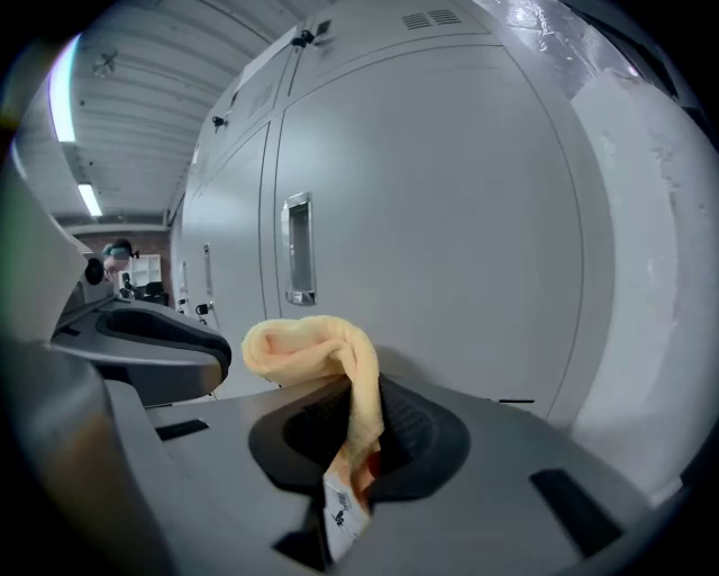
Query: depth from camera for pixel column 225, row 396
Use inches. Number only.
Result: 15.1
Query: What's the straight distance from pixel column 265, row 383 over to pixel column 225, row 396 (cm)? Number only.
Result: 35.2
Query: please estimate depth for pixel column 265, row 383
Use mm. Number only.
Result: 231
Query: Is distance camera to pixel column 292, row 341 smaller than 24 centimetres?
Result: yes
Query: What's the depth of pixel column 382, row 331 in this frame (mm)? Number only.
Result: 127
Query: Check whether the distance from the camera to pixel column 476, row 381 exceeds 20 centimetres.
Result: no
